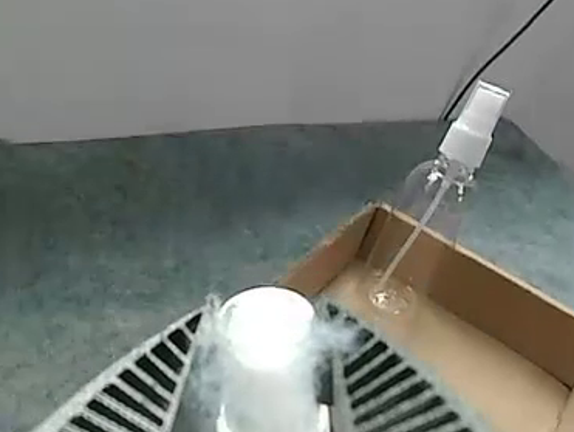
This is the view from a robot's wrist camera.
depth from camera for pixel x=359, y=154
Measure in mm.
627
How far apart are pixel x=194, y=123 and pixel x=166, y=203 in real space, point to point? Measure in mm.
111
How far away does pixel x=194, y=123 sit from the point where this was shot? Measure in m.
0.562
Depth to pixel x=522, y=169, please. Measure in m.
0.715
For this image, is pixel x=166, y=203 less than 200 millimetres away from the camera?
No.
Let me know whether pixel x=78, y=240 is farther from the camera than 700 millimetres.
No.
